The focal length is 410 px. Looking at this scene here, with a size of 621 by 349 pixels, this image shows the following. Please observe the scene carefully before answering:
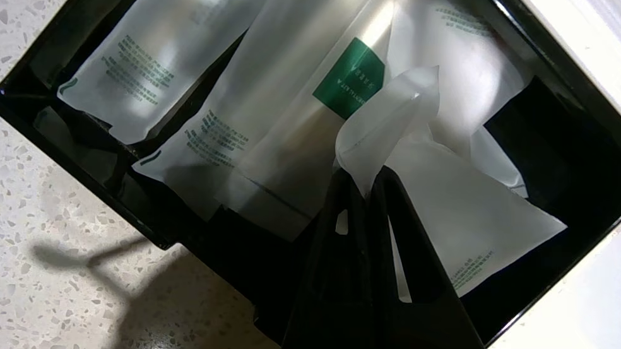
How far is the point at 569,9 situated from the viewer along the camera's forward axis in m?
0.13

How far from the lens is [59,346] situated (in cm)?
20.7

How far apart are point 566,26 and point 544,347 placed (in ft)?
1.14

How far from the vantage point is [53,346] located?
0.680 ft

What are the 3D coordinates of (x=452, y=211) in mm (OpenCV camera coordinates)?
(49, 13, 138)

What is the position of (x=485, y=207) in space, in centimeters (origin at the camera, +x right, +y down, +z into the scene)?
(5.9, 1.1, 13.5)

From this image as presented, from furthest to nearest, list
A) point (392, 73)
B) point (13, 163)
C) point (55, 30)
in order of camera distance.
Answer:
point (13, 163), point (392, 73), point (55, 30)

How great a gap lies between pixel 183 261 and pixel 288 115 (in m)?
0.09

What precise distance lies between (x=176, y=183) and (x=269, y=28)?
73 millimetres

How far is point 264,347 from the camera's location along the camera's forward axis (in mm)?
212

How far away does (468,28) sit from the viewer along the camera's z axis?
0.15 metres

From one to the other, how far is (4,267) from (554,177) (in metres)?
0.27

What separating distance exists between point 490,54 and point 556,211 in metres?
0.08

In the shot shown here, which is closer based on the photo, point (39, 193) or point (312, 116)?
point (312, 116)

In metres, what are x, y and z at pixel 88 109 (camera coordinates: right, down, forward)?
(-0.089, -0.026, 0.170)

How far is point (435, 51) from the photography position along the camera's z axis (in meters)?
0.16

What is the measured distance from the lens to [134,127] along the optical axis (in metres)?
0.18

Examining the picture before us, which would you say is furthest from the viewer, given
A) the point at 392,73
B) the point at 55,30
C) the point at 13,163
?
the point at 13,163

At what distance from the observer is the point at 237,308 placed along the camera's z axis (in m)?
0.21

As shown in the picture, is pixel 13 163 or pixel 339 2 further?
pixel 13 163

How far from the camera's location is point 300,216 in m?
0.18

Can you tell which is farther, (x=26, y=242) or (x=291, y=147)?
(x=26, y=242)

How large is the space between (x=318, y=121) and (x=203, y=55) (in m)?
0.06
